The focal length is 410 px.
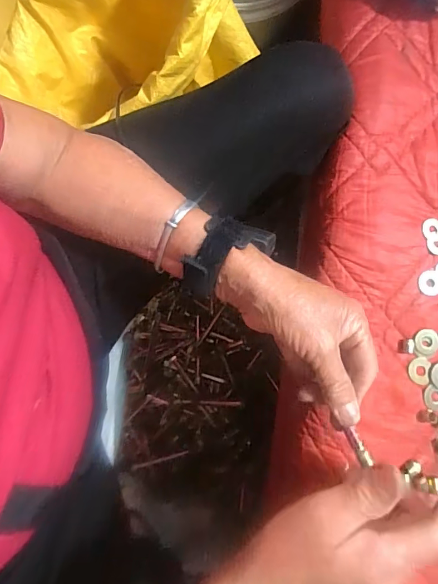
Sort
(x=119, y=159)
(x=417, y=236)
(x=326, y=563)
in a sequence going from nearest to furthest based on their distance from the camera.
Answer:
(x=326, y=563) < (x=119, y=159) < (x=417, y=236)

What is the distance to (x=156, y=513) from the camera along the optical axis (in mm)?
775

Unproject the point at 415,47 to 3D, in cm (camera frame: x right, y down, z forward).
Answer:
(20.6, -25.4, 36.6)

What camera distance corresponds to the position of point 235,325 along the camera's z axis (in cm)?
70.3

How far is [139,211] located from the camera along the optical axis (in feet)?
1.033

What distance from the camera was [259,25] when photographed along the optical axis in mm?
584

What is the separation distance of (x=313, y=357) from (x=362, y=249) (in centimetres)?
13.1

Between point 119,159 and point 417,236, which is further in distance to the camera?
point 417,236

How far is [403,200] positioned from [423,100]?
11.0cm

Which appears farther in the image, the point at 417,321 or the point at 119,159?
the point at 417,321

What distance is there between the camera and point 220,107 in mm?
358

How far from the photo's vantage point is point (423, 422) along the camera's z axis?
1.250ft

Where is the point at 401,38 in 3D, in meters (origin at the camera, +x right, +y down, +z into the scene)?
(0.191, -0.262, 0.363)

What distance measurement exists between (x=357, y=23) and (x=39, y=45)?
412 mm

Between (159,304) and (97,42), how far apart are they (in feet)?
1.378

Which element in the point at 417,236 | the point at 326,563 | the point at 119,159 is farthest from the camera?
the point at 417,236

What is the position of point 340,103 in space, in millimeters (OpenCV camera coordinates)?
(110, -169, 331)

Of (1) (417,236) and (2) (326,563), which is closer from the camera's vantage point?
(2) (326,563)

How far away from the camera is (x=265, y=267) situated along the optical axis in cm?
30.7

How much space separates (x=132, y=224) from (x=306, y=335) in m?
0.154

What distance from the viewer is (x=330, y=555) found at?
0.278 metres

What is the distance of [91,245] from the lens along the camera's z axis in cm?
42.4

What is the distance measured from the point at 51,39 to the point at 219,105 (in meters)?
0.333
